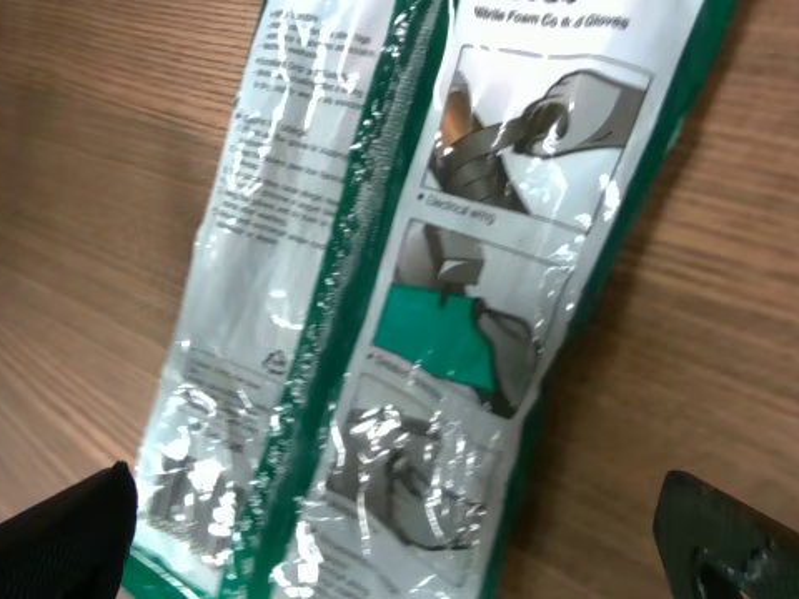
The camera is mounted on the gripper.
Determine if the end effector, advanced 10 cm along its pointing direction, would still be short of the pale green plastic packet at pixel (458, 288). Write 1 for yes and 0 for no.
0
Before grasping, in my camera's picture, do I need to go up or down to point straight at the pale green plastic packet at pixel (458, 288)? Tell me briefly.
Up, in its own frame.
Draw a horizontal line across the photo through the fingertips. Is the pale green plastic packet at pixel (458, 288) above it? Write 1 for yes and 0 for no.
1.
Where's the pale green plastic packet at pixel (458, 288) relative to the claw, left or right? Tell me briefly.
The answer is right.
